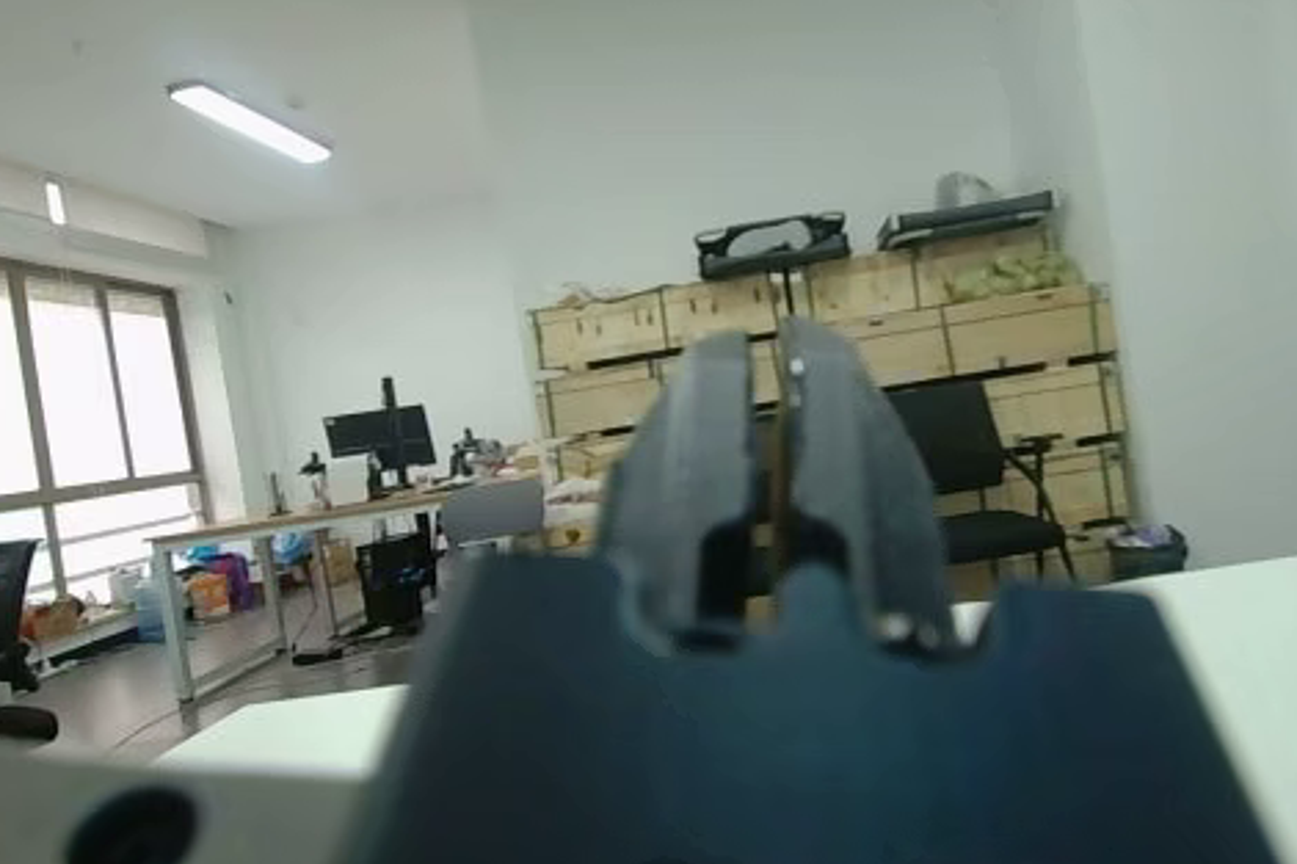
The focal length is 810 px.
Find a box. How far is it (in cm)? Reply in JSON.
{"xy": [1050, 324], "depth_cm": 336.7}
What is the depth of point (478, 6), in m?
3.705
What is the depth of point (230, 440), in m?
5.112
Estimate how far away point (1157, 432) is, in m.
2.979
